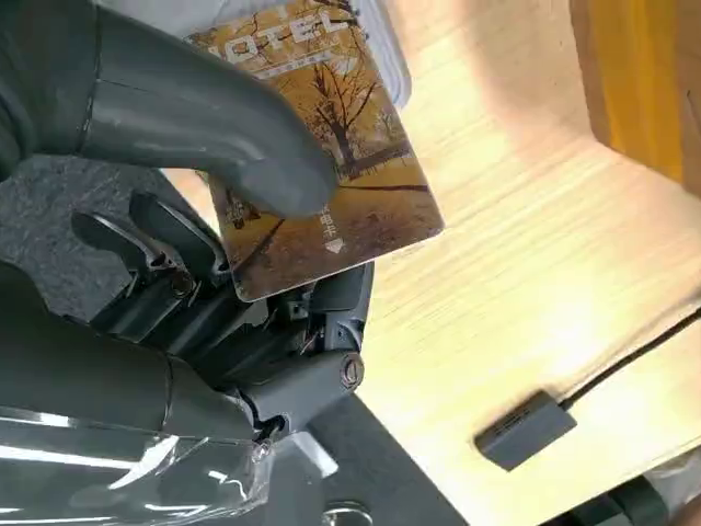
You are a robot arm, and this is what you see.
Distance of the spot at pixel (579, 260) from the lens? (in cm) I'd estimate 32.3 cm.
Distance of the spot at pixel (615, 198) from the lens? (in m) The spot at pixel (615, 198) sits about 0.299 m away.
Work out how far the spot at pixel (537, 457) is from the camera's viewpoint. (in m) That's 0.475 m.
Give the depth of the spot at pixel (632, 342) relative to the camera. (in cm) The camera is 40.7 cm from the spot at pixel (632, 342).
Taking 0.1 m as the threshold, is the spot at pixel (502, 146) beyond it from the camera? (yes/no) yes
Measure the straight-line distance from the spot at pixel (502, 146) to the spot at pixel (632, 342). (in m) About 0.256 m, straight-line.
